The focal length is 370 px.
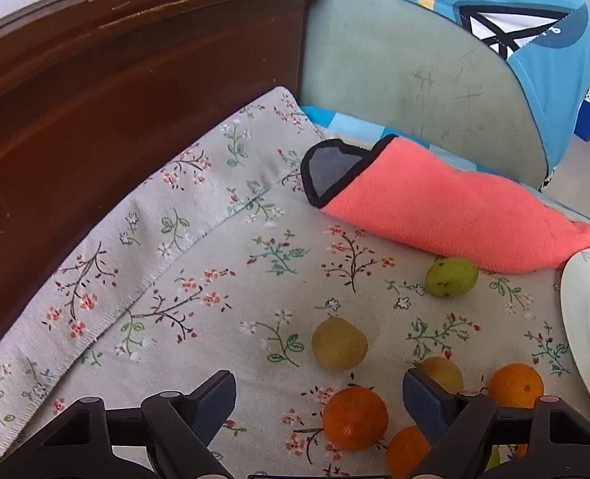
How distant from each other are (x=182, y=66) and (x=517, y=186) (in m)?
0.30

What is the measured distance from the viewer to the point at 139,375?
0.611 ft

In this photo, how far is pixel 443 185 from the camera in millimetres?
276

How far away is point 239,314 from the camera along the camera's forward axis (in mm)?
216

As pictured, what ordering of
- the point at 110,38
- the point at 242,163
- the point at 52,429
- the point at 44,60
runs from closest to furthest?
the point at 52,429 < the point at 44,60 < the point at 110,38 < the point at 242,163

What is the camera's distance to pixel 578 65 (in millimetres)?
254

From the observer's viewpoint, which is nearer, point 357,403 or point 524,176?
point 357,403

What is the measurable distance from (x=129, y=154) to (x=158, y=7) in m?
0.10

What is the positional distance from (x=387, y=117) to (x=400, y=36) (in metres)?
0.10

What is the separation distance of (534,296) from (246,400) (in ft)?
0.73

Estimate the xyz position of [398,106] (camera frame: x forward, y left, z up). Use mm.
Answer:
(396, -116, 156)

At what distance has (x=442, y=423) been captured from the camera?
0.300ft

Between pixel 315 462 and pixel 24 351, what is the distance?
0.17 m

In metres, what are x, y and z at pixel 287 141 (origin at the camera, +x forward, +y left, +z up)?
(0.348, 0.008, 0.094)

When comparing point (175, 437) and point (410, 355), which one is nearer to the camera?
point (175, 437)

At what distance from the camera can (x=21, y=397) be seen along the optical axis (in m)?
0.15

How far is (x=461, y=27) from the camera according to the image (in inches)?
11.81

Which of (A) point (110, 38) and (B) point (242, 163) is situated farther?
(B) point (242, 163)

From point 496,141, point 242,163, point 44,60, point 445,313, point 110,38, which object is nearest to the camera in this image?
point 44,60

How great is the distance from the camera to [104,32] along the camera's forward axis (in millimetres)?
163

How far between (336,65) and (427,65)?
108 millimetres

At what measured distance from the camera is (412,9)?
31.5 centimetres

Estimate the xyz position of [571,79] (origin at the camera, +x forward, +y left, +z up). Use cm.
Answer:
(26.6, -26.6, 17.2)
